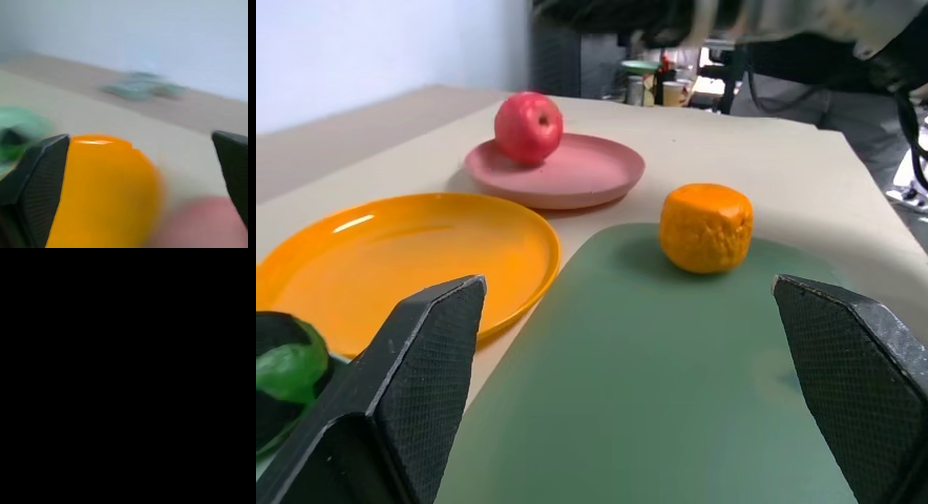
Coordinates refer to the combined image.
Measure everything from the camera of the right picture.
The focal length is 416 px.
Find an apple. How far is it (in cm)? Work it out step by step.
Pixel: (529, 125)
Endpoints: (512, 161), (544, 95)
Apparent size = sqrt((544 - 512)^2 + (161 - 95)^2) = 73 px
True size ≈ 7.9 cm
Distance = focal length * true size / apparent size = 416 * 7.9 / 73 = 45.0 cm
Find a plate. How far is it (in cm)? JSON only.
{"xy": [571, 179], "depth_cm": 45.1}
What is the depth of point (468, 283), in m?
0.092
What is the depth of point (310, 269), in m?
0.286
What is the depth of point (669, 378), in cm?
22.4
